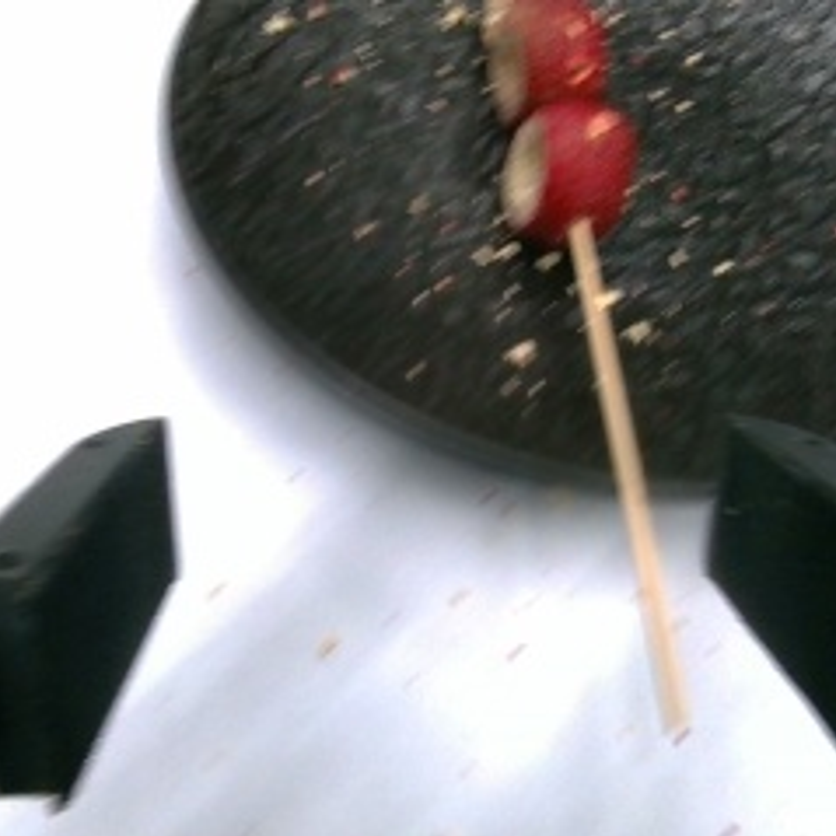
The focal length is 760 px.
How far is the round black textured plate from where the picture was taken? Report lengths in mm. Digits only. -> 181
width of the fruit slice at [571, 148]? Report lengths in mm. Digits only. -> 28
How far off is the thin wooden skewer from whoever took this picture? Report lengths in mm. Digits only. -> 165
